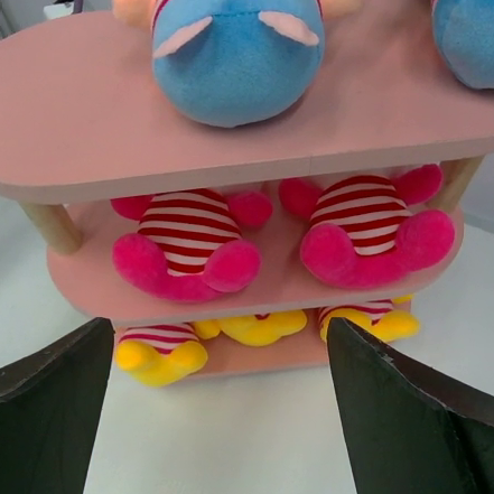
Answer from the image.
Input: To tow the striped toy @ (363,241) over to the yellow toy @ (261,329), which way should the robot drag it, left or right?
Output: left
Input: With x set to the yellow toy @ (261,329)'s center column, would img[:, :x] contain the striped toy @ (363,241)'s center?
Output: no
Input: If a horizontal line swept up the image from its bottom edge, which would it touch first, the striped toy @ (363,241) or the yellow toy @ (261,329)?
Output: the yellow toy
